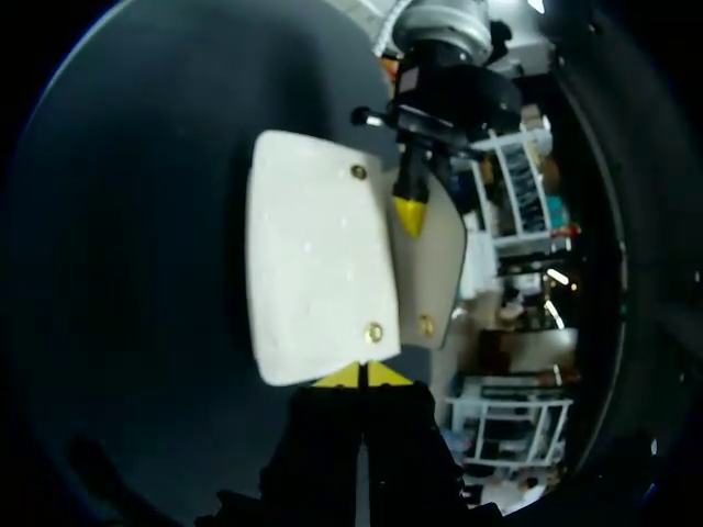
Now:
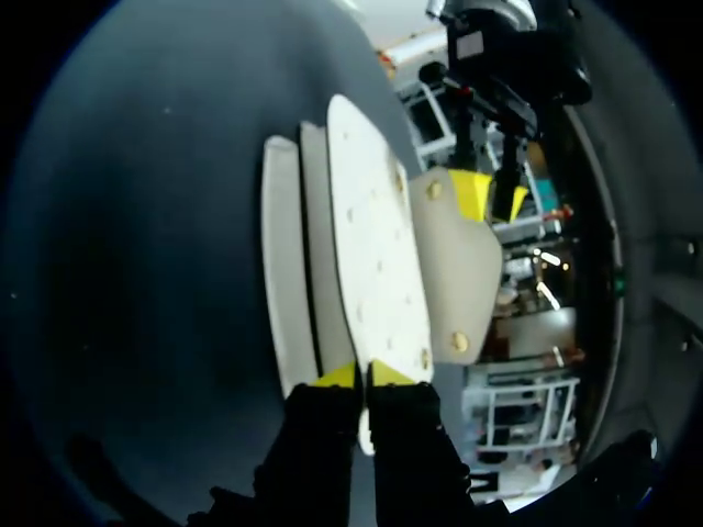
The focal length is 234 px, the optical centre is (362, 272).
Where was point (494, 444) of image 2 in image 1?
[482, 457]
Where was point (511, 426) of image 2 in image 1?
[500, 441]
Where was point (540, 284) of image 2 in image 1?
[548, 303]
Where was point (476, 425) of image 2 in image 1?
[465, 436]
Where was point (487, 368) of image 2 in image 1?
[483, 380]
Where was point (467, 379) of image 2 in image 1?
[461, 389]
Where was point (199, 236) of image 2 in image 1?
[194, 213]
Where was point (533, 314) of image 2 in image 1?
[536, 331]
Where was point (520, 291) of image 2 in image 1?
[526, 307]
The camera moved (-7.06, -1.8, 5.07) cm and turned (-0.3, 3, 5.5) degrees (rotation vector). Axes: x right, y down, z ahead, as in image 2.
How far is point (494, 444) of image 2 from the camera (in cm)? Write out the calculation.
Same point in image 1: (482, 457)
Lens distortion: too large to triangulate
Depth ≈ 263.0 cm
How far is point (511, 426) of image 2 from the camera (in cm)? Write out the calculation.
Same point in image 1: (500, 441)
Lens distortion: too large to triangulate
Depth ≈ 242.2 cm
